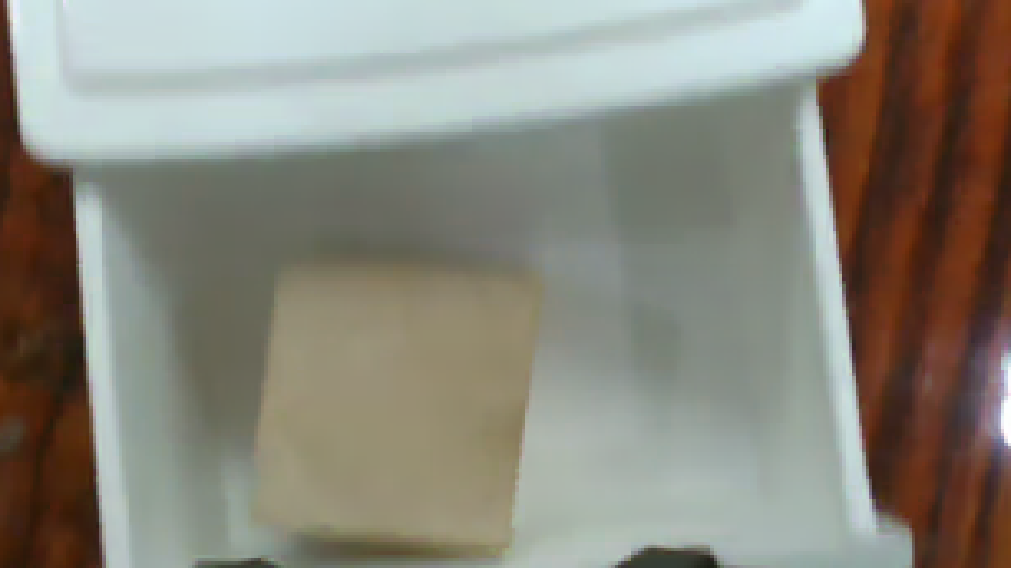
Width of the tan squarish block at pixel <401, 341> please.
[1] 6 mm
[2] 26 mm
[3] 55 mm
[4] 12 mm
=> 3
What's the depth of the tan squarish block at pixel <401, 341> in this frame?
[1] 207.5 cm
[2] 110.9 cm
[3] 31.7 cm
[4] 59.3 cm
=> 3
